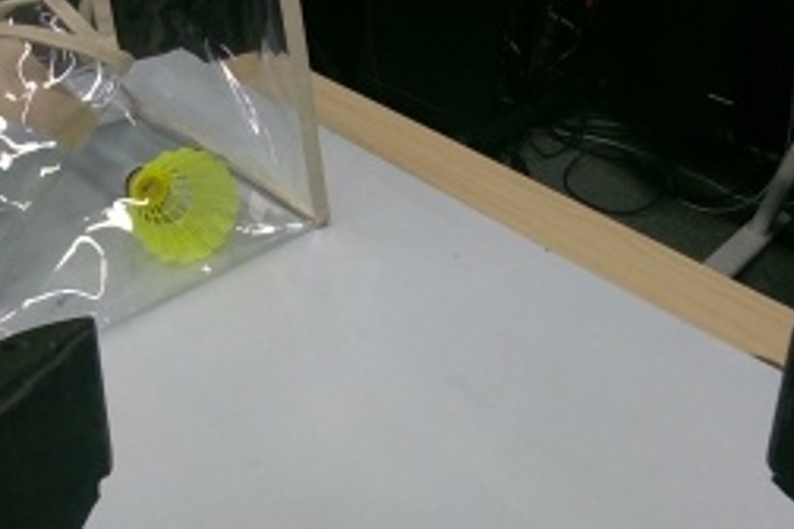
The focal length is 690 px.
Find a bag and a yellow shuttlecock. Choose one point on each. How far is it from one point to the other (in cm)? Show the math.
Bag: at (137, 181), depth ≈ 40.3 cm
Yellow shuttlecock: at (178, 187), depth ≈ 40.2 cm
Gap across the image ≈ 2.5 cm
Depth gap = 40.3 − 40.2 = 0.1 cm
Distance = √(gap across the image² + depth gap²) = √(2.5² + 0.1²) = 2.5 cm
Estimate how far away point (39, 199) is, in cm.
41.9
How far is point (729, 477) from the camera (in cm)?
31.1
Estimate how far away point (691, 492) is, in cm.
30.3
